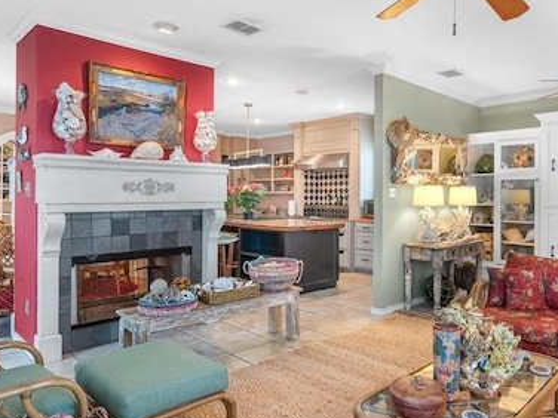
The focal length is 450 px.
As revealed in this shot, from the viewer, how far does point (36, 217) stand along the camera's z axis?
3.96 meters

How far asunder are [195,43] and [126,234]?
184 centimetres

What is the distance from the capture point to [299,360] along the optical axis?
354 cm

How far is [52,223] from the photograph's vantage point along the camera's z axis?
3.79 m

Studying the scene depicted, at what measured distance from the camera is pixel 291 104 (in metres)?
6.90

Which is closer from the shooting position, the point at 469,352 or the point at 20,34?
the point at 469,352

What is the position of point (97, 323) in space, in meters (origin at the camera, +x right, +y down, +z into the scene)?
(-1.54, 1.01, 4.18)

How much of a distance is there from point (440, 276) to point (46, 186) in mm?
3730

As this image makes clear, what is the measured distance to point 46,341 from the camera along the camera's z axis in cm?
384

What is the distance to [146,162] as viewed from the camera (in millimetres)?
4161

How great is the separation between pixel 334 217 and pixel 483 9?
5332 millimetres

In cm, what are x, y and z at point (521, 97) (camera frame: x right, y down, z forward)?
(325, -150, 564)

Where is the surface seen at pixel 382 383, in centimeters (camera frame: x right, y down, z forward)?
(73, 122, 305)

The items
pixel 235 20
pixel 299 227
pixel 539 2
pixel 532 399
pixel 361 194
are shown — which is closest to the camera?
pixel 532 399

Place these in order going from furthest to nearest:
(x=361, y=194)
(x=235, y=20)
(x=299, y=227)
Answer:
(x=361, y=194) > (x=299, y=227) > (x=235, y=20)

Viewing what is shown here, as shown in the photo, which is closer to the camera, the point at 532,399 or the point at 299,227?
the point at 532,399

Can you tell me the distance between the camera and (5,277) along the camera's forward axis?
5660 millimetres

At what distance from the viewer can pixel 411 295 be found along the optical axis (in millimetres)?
5125

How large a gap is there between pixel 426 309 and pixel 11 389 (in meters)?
4.13

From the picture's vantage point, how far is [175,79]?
179 inches

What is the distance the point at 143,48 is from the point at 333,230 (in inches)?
130

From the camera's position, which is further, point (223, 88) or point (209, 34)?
point (223, 88)

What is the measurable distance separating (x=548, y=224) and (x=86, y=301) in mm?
4884
